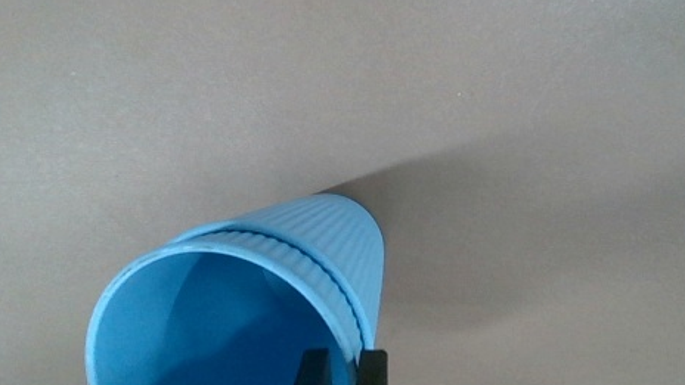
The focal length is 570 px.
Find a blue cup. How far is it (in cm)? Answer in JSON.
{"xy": [236, 319], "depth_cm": 22.5}
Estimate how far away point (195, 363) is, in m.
0.20
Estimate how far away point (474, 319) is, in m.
0.28
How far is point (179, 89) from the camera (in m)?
0.27
